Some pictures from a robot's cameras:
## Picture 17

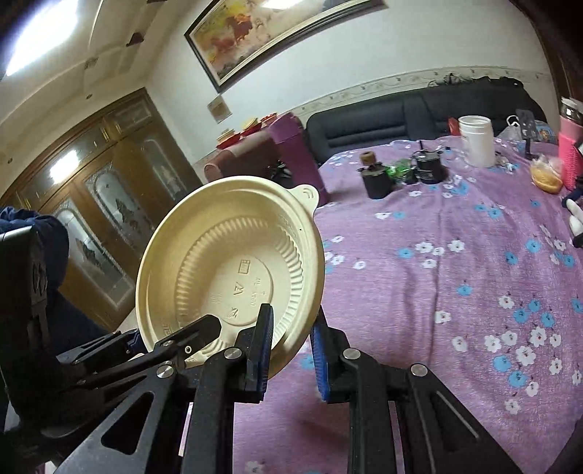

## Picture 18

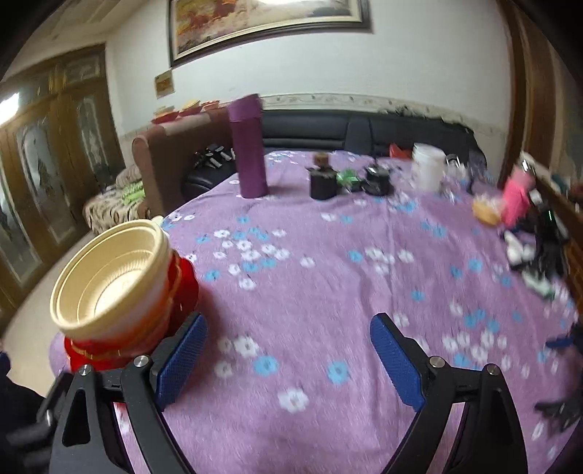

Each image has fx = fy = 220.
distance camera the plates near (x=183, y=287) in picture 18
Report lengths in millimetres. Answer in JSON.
{"value_mm": 206}
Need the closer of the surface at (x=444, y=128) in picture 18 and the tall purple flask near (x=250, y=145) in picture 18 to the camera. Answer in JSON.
{"value": "tall purple flask near (x=250, y=145) in picture 18"}
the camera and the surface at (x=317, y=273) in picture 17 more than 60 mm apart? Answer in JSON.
{"value": true}
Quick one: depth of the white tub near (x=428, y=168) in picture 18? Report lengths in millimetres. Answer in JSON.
{"value_mm": 426}
